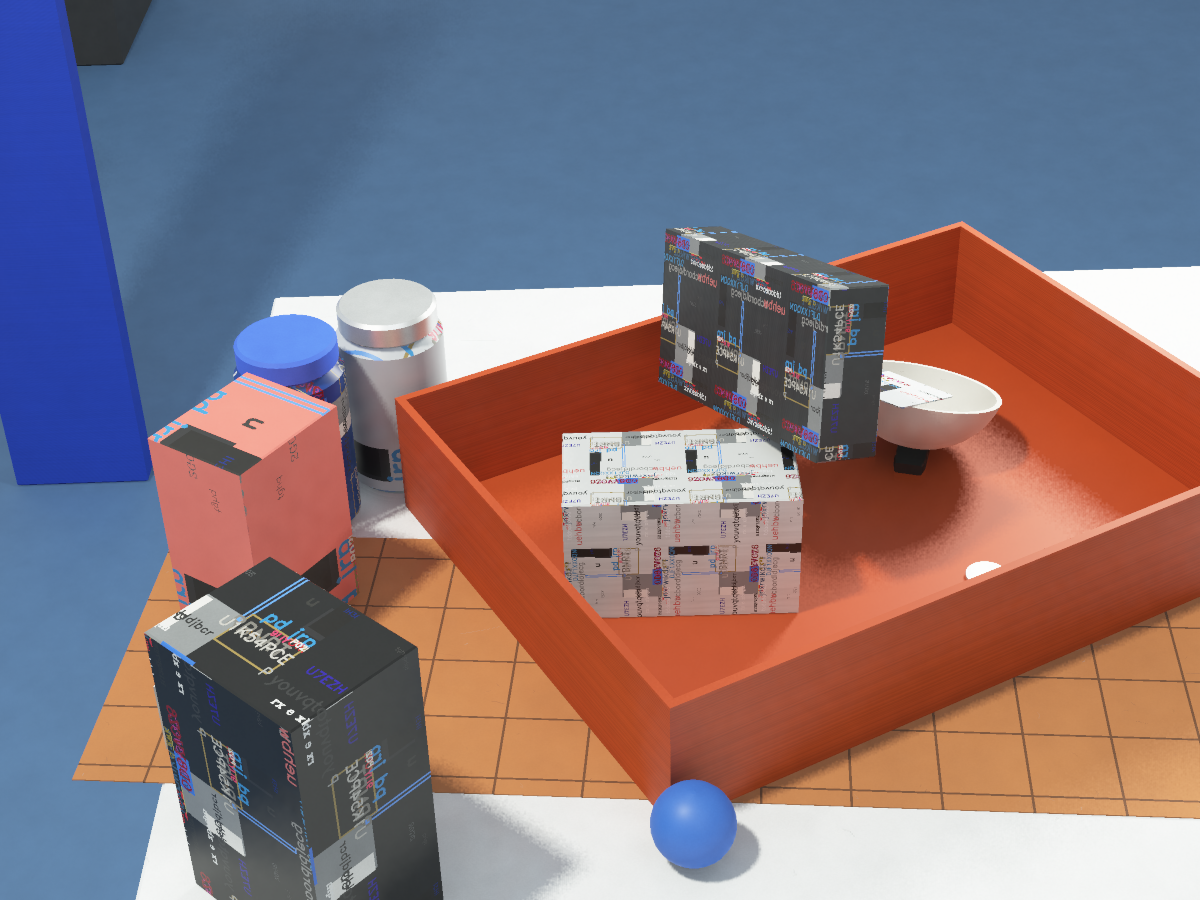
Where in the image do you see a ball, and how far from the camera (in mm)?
(693, 824), 856 mm

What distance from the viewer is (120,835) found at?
1.935 meters

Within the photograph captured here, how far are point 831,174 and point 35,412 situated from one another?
1.366 meters

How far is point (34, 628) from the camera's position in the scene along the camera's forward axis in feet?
7.248

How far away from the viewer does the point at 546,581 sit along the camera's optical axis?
949mm

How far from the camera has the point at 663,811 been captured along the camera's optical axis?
0.864 m

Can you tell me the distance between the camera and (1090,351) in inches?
45.28

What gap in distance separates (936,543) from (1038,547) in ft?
0.184

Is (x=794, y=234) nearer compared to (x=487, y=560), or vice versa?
(x=487, y=560)

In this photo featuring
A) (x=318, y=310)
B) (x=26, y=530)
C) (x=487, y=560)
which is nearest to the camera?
(x=487, y=560)

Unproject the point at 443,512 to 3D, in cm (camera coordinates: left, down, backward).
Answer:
(8.7, 3.5, -106.0)

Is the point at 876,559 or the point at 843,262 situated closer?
the point at 876,559

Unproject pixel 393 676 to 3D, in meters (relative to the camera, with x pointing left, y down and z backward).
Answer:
(0.084, 0.092, -0.777)

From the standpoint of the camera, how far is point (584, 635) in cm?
92.6

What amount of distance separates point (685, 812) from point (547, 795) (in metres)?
0.089

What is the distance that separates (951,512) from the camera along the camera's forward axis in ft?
3.593

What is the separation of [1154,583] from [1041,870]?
19.9 cm

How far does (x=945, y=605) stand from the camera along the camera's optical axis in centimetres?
92.2
